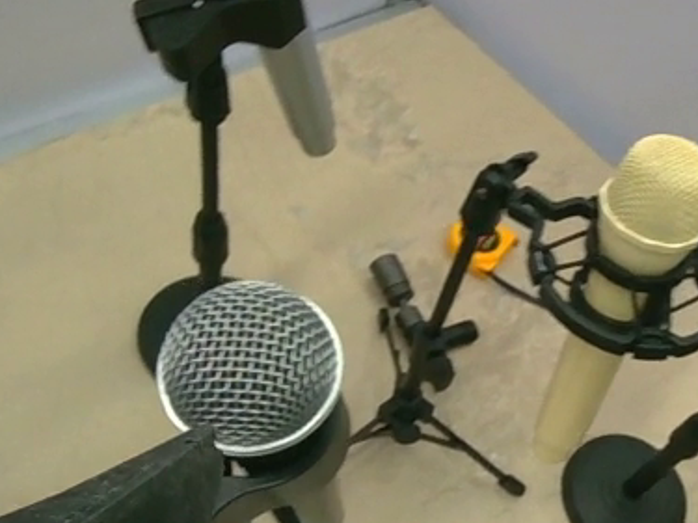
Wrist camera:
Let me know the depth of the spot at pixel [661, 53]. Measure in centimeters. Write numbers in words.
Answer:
Seventy-nine centimetres
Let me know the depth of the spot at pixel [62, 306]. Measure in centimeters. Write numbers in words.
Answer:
Sixty-eight centimetres
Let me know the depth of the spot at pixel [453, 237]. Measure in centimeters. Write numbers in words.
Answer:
Seventy-six centimetres
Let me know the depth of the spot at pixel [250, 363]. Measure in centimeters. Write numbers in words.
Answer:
Twenty-four centimetres
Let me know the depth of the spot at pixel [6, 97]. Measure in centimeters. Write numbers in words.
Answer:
Seventy-seven centimetres
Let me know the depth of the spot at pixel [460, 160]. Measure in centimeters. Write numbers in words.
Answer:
Eighty-five centimetres
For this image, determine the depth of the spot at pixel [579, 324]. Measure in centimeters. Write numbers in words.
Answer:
Thirty-four centimetres
